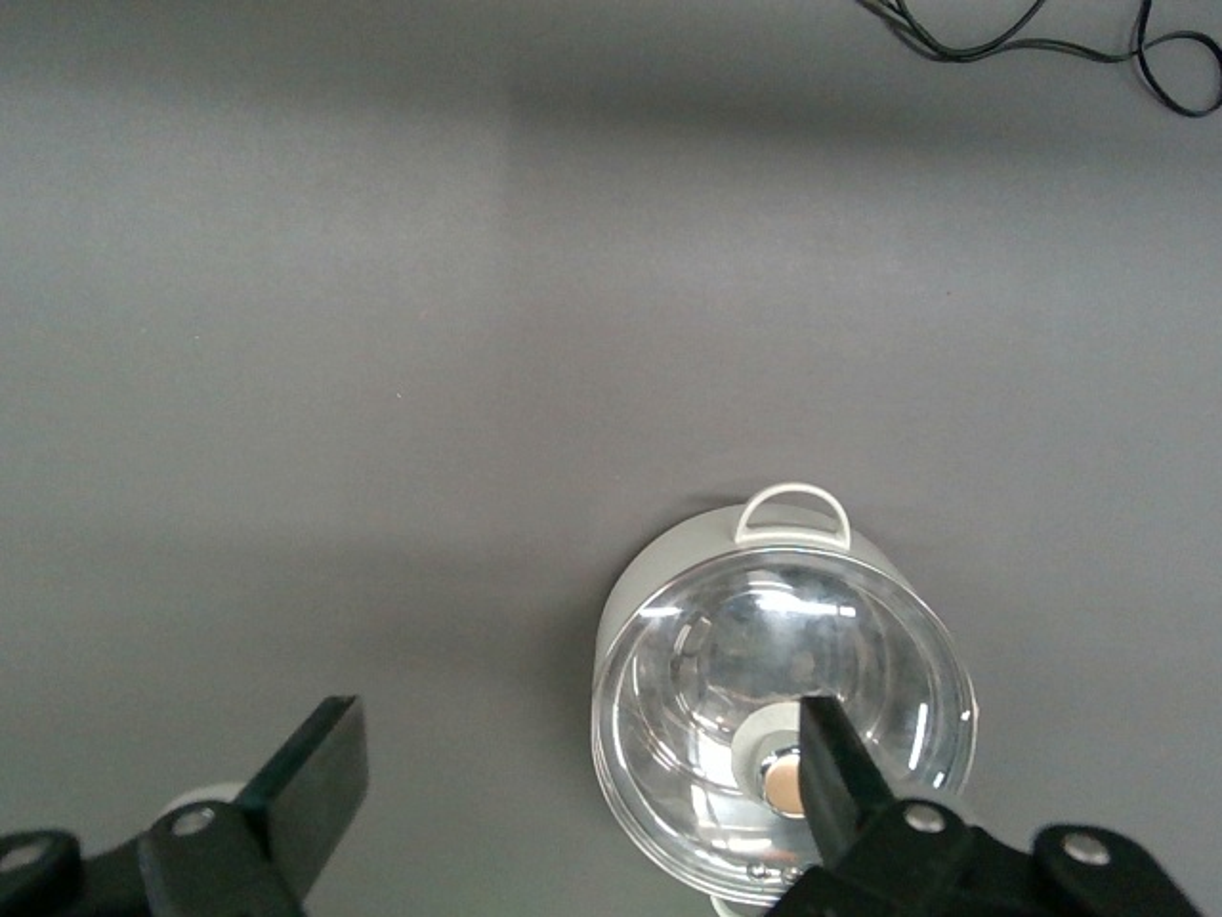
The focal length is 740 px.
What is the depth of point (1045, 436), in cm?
56.2
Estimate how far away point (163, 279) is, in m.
0.564
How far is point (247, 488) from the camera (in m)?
0.586
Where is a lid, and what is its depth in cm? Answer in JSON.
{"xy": [757, 629], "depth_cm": 56.8}
